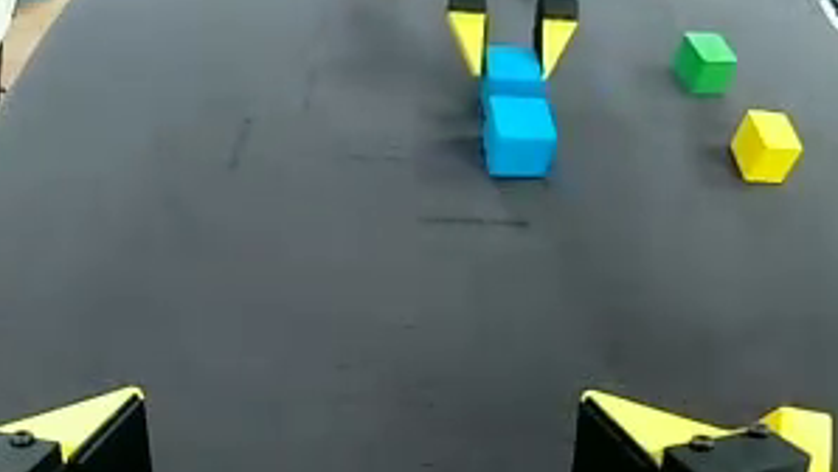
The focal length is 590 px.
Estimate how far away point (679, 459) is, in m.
0.065
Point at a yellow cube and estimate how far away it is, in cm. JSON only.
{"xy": [766, 144], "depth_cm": 27.5}
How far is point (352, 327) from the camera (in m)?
0.251
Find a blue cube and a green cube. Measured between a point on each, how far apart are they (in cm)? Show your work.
Blue cube: pixel (516, 122), depth ≈ 28.7 cm
Green cube: pixel (704, 57), depth ≈ 32.3 cm
Difference across the image ≈ 14.8 cm
Depth difference = 32.3 − 28.7 = 3.6 cm
Distance = √(difference across the image² + depth difference²) = √(14.8² + 3.6²) = 15.2 cm
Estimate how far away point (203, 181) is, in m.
0.305
